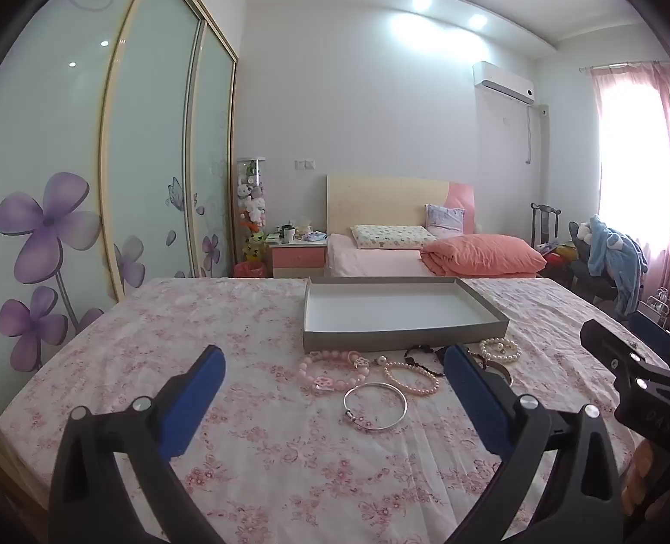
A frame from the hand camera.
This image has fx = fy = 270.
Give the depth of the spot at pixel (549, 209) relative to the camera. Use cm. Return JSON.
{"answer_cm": 203.8}
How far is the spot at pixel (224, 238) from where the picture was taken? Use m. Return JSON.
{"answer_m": 2.166}
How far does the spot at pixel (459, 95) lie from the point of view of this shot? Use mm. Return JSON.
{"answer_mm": 2087}
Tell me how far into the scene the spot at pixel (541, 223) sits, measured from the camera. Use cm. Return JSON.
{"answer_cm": 212.5}
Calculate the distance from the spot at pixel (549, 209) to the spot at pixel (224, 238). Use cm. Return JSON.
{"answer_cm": 321.7}
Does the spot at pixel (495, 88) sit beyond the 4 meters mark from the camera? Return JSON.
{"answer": false}
